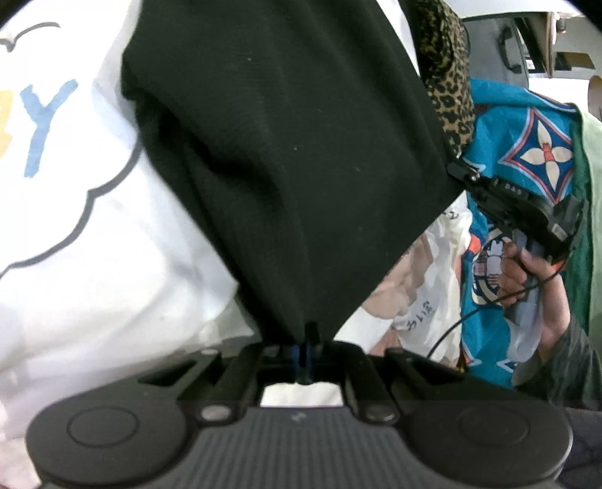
[INFO] depth to the spot at column 134, row 387: 6.1 centimeters.
[INFO] estimated 3D distance, the spot at column 520, row 327 to the spot at column 214, row 119: 34.9 centimeters.
[INFO] the spot at column 214, row 119 range from camera: 9.6 centimeters.
